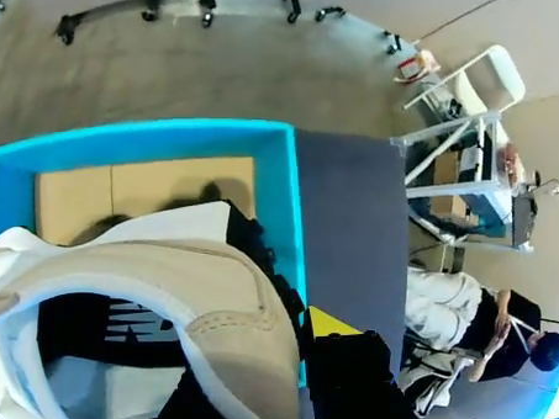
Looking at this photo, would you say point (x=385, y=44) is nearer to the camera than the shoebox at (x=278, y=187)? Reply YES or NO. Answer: NO
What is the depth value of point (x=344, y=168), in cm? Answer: Approximately 45.1 centimetres
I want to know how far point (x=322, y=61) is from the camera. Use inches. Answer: Approximately 52.7 inches
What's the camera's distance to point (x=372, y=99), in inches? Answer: Approximately 57.4 inches
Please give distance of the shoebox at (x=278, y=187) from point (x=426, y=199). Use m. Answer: Approximately 1.163 metres
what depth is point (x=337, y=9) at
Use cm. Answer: Approximately 128.1 centimetres
